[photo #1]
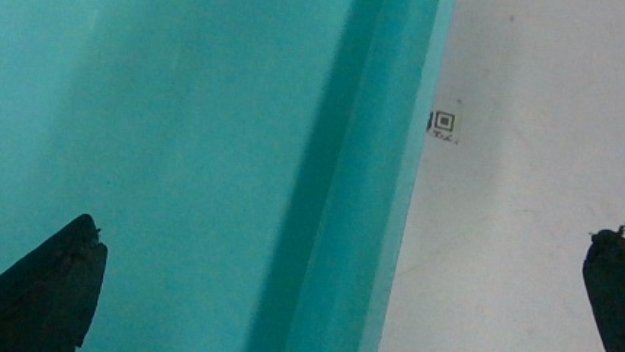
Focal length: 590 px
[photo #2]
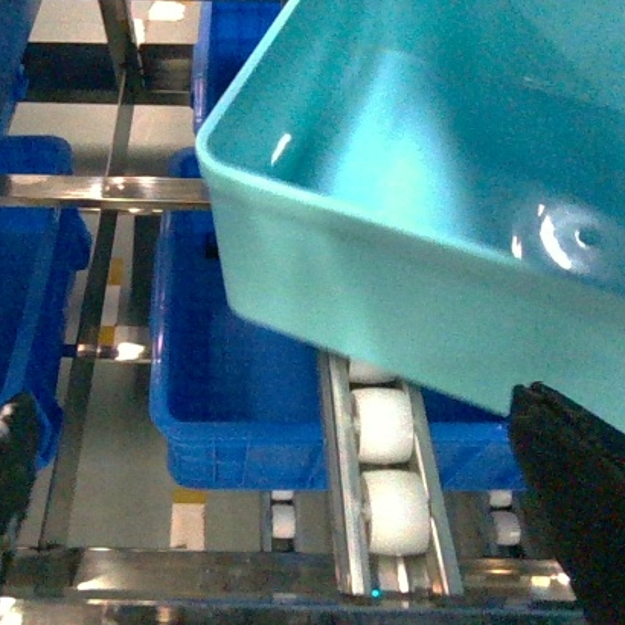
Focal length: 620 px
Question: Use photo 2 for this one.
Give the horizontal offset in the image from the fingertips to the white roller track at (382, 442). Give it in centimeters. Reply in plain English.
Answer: Lining my fingers up with the white roller track at (382, 442) takes a sideways move of 5.5 cm right.

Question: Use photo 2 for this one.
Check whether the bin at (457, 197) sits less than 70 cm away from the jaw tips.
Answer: yes

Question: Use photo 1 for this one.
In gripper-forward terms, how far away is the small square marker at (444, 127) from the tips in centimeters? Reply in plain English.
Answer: The approach-axis offset between the TCP and the small square marker at (444, 127) is 13.9 cm.

